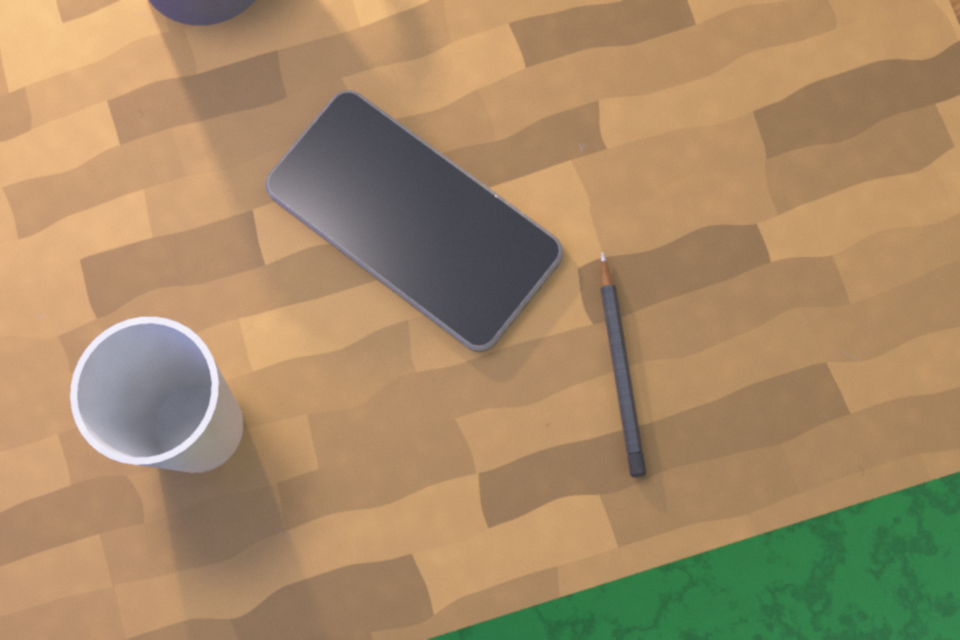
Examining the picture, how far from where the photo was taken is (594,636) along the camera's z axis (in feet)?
4.710

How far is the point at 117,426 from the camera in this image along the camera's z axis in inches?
29.46

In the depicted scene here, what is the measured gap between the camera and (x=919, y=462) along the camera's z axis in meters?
0.770

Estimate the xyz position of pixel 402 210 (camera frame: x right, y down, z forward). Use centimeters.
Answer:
(-4.1, -5.7, 81.3)

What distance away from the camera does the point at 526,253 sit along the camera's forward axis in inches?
31.58

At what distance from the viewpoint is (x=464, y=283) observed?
80.1 centimetres

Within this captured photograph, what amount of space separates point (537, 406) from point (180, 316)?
19.4cm

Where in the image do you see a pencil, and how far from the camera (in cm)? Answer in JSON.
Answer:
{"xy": [621, 373], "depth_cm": 78.4}

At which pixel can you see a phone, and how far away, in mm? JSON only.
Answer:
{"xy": [414, 220], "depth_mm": 811}

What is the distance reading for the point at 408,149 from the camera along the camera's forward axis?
82.1 centimetres

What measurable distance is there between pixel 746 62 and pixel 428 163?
178 mm

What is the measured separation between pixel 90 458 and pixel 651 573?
756 millimetres

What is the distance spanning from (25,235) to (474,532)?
0.954ft

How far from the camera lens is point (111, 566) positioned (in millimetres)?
787

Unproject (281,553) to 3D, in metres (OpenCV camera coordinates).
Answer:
(-0.100, 0.118, 0.783)

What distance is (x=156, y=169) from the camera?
0.837 meters

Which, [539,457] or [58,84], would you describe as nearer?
[539,457]

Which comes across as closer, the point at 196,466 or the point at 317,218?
the point at 196,466
